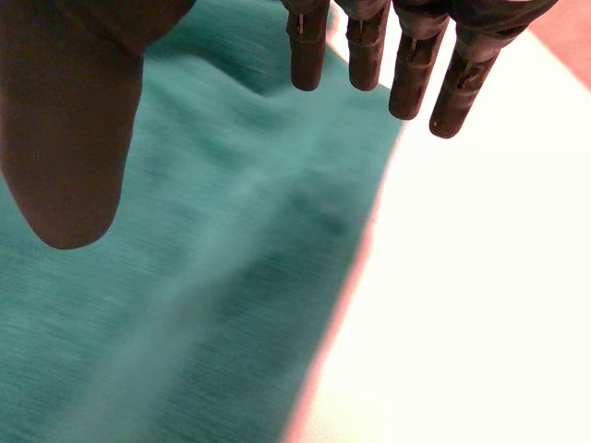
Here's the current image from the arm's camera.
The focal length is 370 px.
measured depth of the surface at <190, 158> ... 0.262 metres
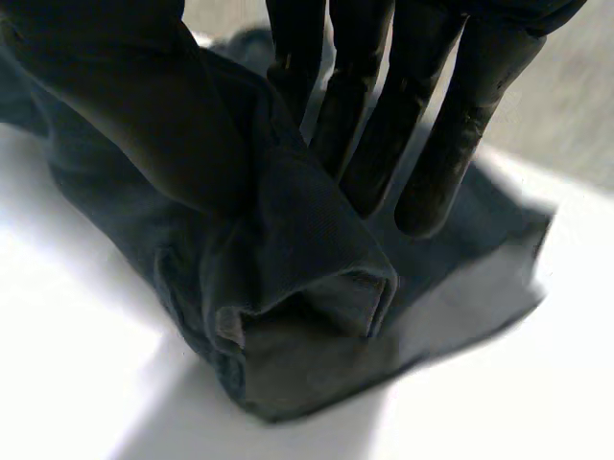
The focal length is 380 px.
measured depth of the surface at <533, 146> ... 0.637 metres
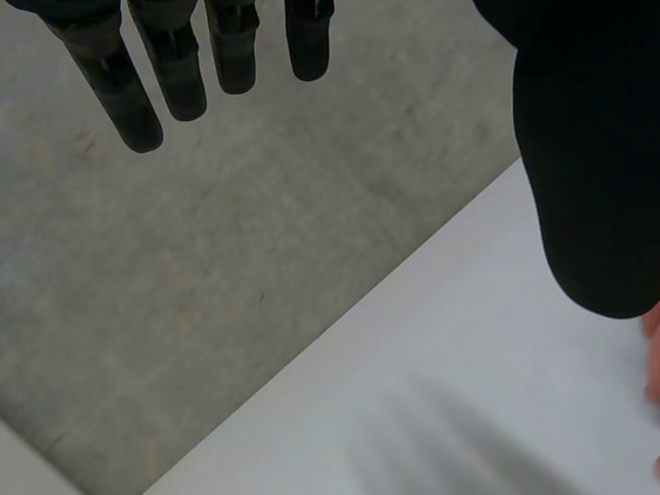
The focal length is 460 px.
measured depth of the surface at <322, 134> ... 0.662 metres
